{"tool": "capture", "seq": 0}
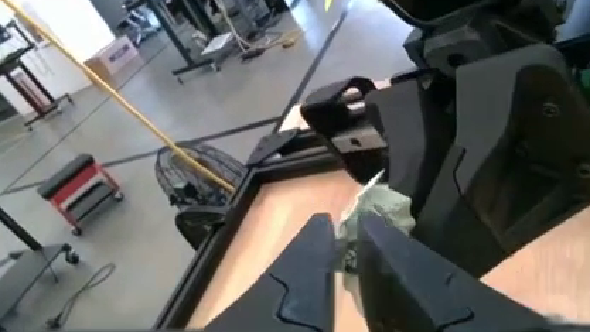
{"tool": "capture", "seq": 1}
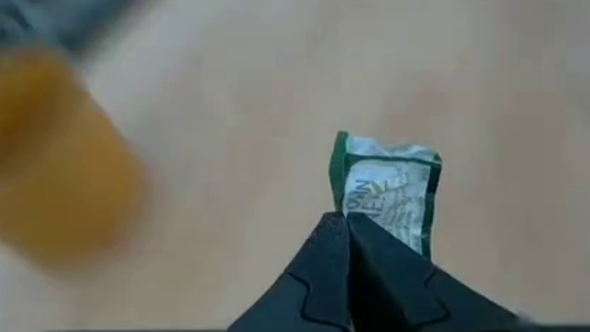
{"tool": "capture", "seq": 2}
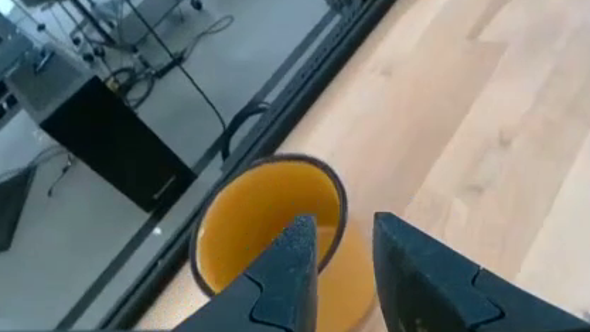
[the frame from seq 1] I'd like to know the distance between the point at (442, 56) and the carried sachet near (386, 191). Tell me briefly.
The distance is about 9.5in.
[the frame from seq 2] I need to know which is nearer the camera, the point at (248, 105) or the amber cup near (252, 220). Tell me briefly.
Should be the amber cup near (252, 220).
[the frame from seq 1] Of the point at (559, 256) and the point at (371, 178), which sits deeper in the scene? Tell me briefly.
My answer is the point at (559, 256).
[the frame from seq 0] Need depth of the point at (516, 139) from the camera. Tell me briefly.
Maybe 5.4in.
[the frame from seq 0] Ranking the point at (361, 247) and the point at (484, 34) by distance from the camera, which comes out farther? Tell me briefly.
The point at (484, 34) is farther.
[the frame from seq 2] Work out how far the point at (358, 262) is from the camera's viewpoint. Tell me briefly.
Roughly 11.7in from the viewpoint.
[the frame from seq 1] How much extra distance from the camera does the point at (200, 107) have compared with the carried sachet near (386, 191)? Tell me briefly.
Around 9.4in, I think.
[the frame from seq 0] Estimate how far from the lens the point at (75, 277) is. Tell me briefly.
Roughly 102.4in from the viewpoint.
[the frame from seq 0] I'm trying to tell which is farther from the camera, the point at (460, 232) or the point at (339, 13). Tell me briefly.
the point at (339, 13)
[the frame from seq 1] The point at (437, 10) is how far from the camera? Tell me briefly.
The depth is 14.3in.
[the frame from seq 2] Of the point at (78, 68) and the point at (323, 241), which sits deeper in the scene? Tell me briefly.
The point at (78, 68).
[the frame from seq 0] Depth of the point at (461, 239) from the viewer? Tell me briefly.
The camera is 5.1in from the point at (461, 239).
